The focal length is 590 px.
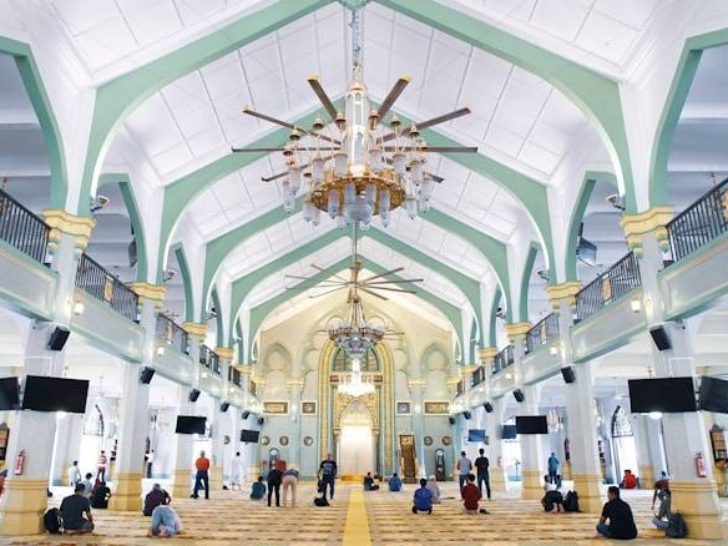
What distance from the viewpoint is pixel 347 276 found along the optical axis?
73.5 ft

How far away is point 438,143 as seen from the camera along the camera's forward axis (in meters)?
11.8

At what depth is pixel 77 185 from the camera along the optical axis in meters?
7.94

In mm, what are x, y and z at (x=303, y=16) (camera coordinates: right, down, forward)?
(-934, -3956, 9075)

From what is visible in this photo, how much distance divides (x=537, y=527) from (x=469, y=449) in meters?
14.9

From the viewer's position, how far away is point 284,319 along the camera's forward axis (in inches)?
967

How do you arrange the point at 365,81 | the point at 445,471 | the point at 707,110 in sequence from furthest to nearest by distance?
1. the point at 445,471
2. the point at 365,81
3. the point at 707,110

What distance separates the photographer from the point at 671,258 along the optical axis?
299 inches

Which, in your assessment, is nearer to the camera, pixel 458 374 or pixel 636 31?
pixel 636 31

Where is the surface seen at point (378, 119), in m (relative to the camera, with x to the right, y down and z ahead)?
(0.16, -1.70, 6.51)

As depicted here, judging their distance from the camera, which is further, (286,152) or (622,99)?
(622,99)

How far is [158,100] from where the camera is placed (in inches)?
374

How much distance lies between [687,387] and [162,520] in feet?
20.7

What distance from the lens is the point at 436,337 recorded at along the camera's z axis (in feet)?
79.6

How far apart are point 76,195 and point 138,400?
432 cm

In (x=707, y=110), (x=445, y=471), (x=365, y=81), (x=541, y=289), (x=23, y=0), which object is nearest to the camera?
(x=23, y=0)

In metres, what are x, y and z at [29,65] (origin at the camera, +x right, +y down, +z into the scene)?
(-3.90, -2.42, 6.80)

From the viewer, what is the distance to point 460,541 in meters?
6.40

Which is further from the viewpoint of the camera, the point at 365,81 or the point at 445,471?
the point at 445,471

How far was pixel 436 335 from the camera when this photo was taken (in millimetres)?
24290

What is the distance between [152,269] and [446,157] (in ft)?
21.1

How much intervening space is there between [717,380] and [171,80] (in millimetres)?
8250

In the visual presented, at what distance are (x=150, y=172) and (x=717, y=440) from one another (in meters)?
14.4
